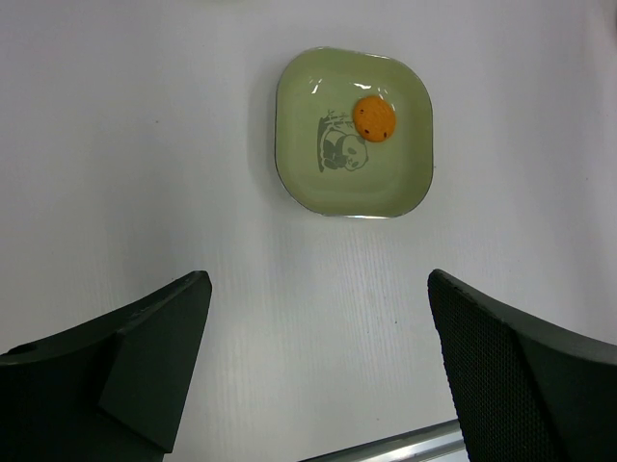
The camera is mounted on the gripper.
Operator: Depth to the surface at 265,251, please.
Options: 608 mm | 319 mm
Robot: 319 mm
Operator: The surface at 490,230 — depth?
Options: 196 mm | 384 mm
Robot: 384 mm
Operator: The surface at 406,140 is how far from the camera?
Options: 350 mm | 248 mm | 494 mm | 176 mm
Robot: 350 mm
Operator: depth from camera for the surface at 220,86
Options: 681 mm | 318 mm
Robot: 318 mm
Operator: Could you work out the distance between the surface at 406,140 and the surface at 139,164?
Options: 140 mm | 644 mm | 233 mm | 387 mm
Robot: 233 mm
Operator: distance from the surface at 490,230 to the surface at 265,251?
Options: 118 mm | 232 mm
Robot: 232 mm
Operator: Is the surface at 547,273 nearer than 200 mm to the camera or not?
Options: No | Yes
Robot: No
